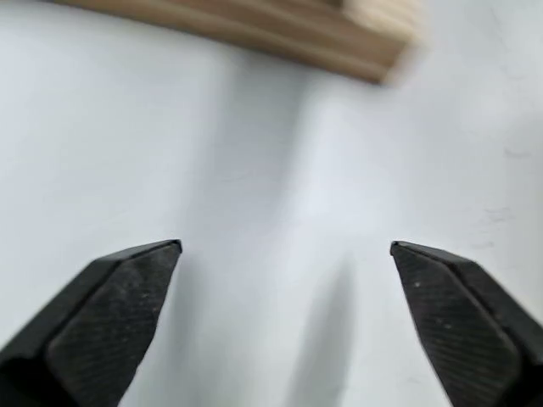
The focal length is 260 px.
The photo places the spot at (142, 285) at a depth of 0.073 m.
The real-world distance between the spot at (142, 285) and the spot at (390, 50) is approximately 0.155 m.
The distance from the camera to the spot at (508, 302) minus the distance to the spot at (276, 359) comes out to -0.046 m.
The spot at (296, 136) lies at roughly 0.129 m from the camera.
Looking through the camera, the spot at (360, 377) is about 0.108 m away.
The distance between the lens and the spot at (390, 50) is 0.133 m.
